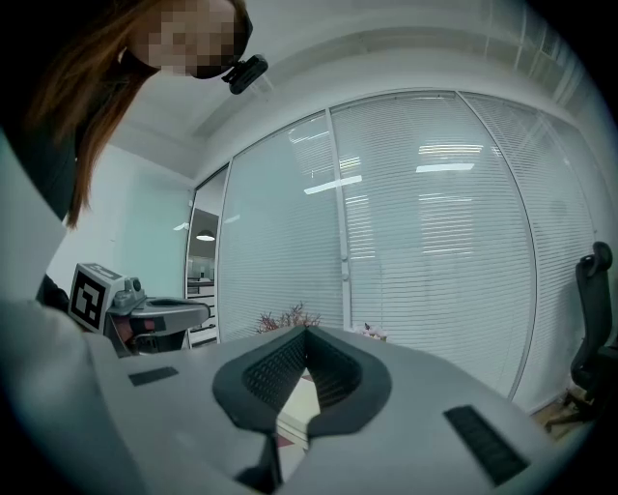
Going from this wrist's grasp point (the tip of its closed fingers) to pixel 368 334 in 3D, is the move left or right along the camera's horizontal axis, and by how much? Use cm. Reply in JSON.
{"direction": "right", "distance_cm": 21.3}

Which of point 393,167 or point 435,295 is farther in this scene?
point 393,167

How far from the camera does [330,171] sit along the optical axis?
33.98 inches

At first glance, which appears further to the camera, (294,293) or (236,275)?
(236,275)

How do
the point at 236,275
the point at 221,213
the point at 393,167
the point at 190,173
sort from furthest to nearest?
the point at 190,173, the point at 221,213, the point at 236,275, the point at 393,167

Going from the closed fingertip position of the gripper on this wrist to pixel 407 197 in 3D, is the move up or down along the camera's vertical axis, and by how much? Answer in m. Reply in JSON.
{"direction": "up", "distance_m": 0.334}

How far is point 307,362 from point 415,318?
729 mm

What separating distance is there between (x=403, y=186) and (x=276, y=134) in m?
1.192

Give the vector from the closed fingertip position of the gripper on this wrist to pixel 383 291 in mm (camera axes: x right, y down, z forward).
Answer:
(376, 144, 546)

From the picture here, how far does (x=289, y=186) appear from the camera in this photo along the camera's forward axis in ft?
3.234

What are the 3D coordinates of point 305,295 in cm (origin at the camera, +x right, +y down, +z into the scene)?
(-1.6, 25.9, 83.2)

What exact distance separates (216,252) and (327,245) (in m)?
1.059

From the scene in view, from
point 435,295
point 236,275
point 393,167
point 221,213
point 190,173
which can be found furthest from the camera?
point 190,173

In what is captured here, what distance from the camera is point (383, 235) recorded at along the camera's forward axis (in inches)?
27.17

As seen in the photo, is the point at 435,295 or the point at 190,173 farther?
the point at 190,173

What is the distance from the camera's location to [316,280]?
0.817 m

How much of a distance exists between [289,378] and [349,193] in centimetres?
86.5

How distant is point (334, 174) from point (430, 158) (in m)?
0.589

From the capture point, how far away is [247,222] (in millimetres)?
1116

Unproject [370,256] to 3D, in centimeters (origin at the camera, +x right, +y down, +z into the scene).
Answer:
(31.4, 2.9, 70.5)

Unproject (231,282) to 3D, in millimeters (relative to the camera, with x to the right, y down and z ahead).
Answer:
(-638, 262, 1113)

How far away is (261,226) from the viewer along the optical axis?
3.426 ft

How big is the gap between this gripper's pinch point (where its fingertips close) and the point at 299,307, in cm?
50.4

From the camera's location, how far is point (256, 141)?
3.996 ft

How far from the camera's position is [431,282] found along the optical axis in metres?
0.561

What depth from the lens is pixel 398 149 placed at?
27.23 inches

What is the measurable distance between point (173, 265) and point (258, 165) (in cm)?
166.7
